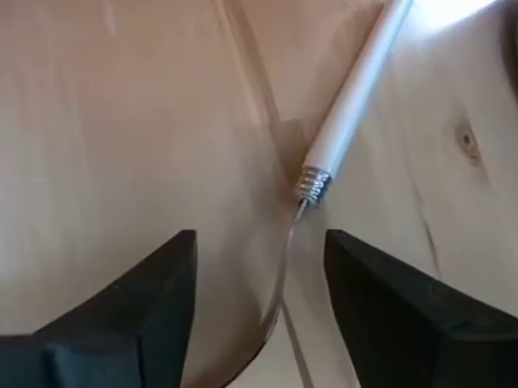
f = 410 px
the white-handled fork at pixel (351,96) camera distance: 12.8 centimeters
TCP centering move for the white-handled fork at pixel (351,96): right: 2.6 centimeters and up: 3.5 centimeters
